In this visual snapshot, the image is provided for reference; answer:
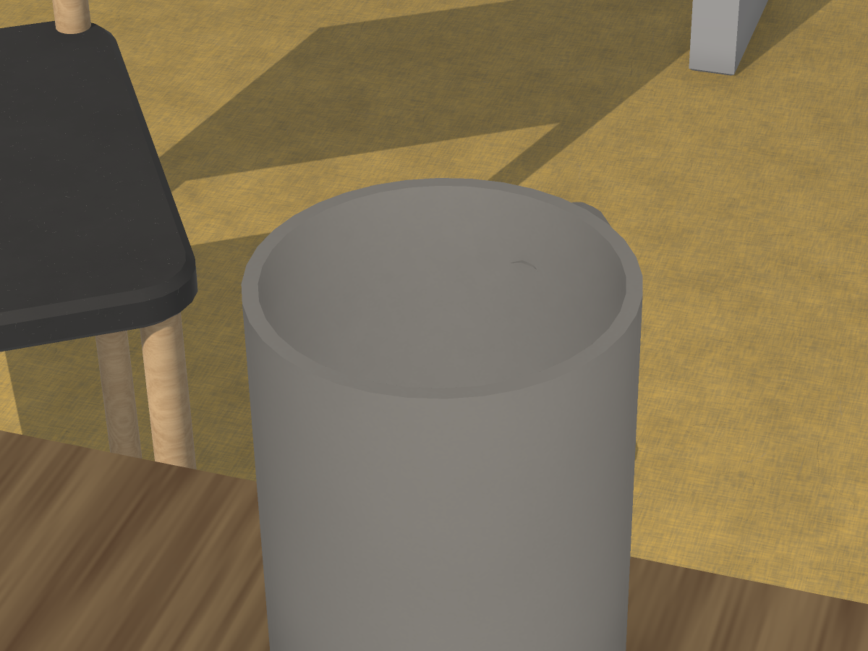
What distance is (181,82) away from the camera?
259.7cm

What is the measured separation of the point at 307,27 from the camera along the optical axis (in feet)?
8.91

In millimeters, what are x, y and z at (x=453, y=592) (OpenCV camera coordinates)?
(4, 47, 379)

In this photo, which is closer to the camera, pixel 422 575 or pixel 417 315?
pixel 422 575

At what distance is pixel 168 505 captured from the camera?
48.9 centimetres

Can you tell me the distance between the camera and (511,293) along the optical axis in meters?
0.42

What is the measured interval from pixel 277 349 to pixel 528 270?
0.227ft

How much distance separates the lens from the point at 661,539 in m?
1.88

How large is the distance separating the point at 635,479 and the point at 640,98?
28.69 inches

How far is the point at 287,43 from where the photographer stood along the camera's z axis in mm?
2681

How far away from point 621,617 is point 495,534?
52 mm

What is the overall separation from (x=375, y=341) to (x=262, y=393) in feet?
0.18

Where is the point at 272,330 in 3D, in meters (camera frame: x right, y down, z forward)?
(-0.028, 0.001, 0.372)

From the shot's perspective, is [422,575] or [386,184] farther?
[386,184]

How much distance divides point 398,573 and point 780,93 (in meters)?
2.24

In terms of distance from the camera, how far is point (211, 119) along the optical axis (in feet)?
8.27

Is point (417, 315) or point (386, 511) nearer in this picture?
point (386, 511)

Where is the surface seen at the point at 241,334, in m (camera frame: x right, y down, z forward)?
(-0.194, 0.009, 2.151)

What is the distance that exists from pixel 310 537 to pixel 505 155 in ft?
6.80

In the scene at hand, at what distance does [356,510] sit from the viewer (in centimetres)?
37.3

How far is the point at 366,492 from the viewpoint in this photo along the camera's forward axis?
0.37 m
